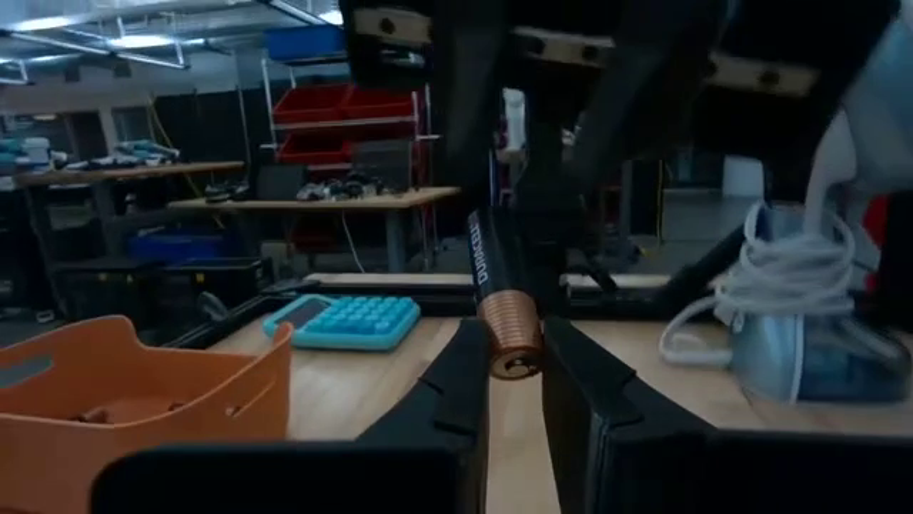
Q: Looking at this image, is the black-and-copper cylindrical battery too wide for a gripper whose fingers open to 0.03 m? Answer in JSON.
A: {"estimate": false}
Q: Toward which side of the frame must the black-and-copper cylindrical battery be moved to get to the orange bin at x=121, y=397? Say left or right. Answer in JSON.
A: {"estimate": "left"}
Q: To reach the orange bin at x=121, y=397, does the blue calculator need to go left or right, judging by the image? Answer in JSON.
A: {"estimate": "left"}
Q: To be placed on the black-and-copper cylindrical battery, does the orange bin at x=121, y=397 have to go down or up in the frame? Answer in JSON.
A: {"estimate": "up"}
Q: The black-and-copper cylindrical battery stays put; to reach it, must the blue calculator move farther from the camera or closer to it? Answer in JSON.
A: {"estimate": "closer"}
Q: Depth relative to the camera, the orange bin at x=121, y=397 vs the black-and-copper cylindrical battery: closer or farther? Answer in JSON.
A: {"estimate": "farther"}
